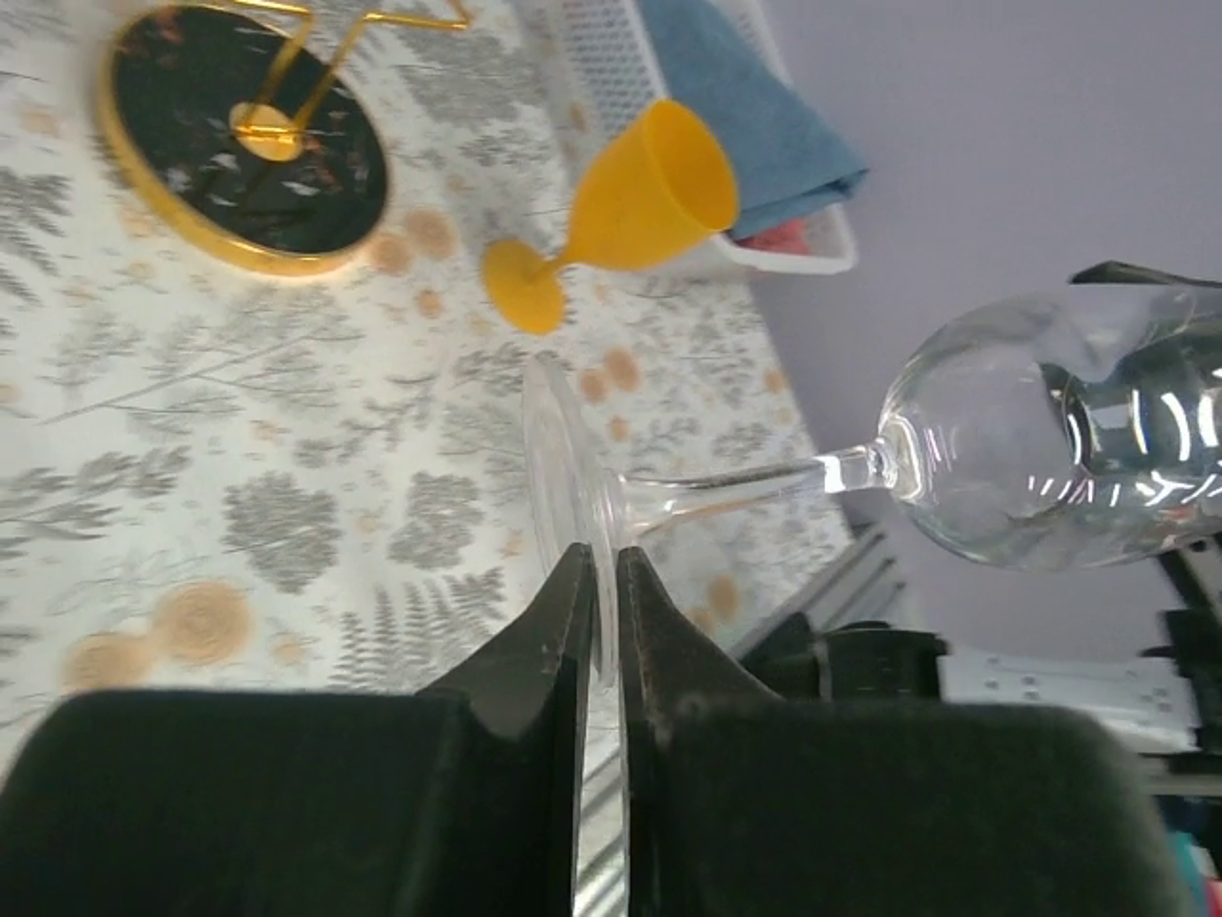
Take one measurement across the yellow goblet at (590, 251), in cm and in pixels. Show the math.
True span ≈ 18.4 cm
Opposite edges: (512, 321), (717, 141)
Span in pixels = sqrt((717 - 512)^2 + (321 - 141)^2) = 273 px
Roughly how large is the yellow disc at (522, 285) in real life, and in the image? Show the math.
True span ≈ 7.2 cm
Opposite edges: (500, 242), (545, 330)
Span in pixels = sqrt((545 - 500)^2 + (330 - 242)^2) = 99 px
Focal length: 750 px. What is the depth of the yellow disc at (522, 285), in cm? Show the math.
Depth = focal length * true span / span in pixels = 750 * 7.2 / 99 = 54.5 cm
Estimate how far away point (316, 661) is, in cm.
37.2
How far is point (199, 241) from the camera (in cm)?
38.4
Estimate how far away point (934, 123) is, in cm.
69.4
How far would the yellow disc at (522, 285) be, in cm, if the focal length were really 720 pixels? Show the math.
Depth = focal length * true span / span in pixels = 720 * 7.2 / 99 = 52.4 cm
